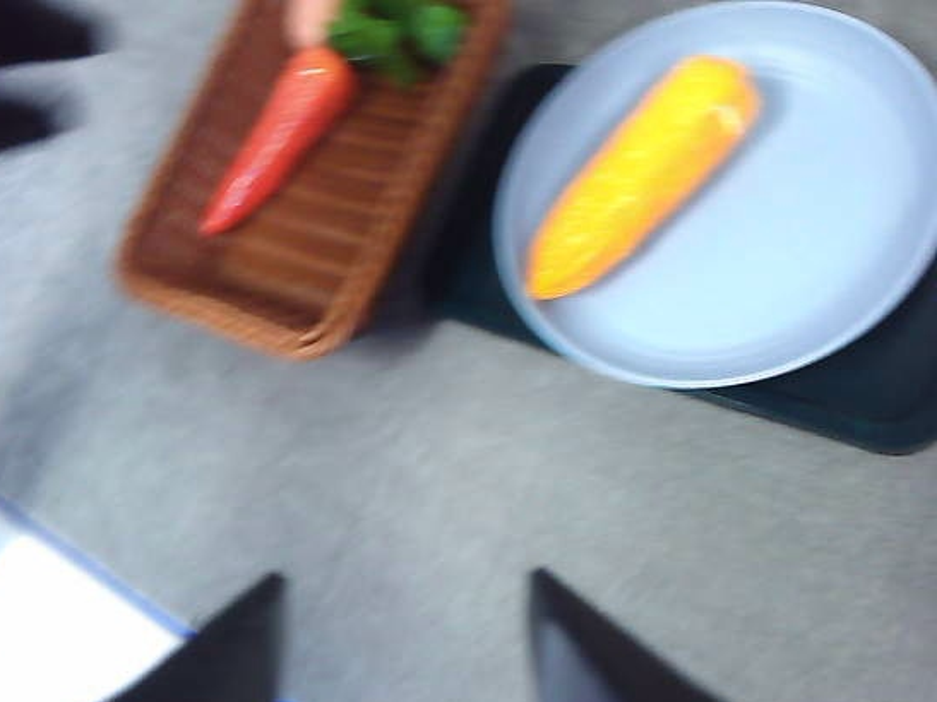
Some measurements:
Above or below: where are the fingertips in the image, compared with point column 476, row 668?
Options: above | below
above
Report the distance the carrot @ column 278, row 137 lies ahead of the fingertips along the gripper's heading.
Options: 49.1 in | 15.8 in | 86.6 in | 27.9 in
15.8 in
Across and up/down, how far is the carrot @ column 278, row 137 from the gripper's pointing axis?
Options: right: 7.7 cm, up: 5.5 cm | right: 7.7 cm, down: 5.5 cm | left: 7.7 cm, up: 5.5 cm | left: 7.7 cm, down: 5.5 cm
left: 7.7 cm, up: 5.5 cm
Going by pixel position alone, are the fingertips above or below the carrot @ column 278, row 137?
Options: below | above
below
